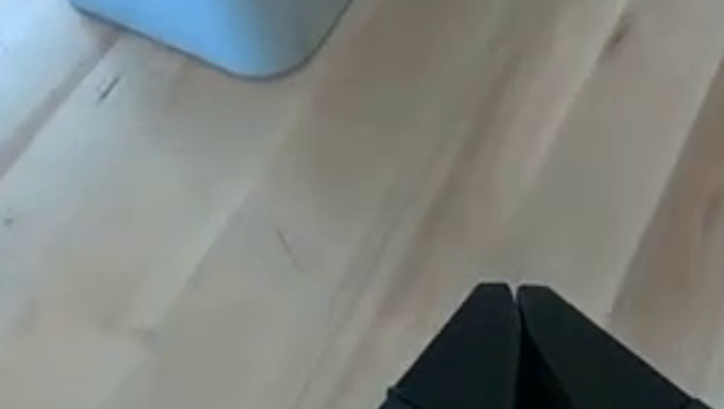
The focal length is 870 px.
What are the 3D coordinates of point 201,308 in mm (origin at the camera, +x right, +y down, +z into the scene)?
(-54, 35, 304)

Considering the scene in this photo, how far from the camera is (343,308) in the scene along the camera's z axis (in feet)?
0.975

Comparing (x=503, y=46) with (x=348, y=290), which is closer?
(x=348, y=290)

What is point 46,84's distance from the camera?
1.167 ft

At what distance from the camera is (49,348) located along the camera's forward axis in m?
0.304

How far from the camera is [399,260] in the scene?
30.3cm

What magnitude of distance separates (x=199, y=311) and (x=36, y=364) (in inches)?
2.20

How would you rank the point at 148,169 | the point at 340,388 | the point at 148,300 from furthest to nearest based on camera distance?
1. the point at 148,169
2. the point at 148,300
3. the point at 340,388

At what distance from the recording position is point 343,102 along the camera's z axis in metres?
0.336

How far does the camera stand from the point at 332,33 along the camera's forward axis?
13.86 inches

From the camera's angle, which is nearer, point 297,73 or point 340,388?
point 340,388

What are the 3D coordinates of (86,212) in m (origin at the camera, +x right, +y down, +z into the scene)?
(-0.099, 0.003, 0.327)

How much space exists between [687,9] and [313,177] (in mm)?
165

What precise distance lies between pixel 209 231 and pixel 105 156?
54mm

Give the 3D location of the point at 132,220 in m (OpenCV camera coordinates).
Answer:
(-0.082, 0.006, 0.323)

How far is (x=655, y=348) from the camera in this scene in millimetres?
277

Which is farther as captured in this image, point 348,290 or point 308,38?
point 308,38

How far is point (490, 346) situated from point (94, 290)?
9.83 inches

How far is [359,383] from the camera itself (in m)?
0.285

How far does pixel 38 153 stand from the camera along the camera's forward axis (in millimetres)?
341

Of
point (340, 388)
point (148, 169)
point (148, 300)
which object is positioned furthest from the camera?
point (148, 169)

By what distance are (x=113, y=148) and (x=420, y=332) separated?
0.139m

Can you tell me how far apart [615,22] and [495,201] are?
0.312ft
